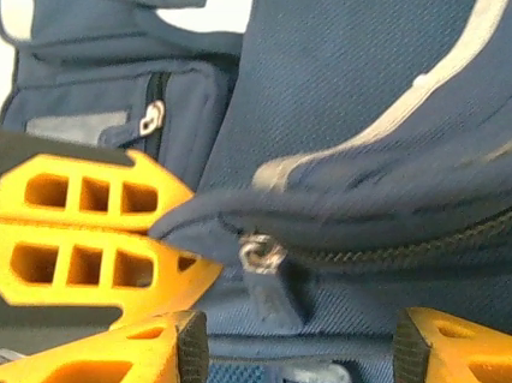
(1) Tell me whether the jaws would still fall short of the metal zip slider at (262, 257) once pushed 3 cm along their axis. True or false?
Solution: false
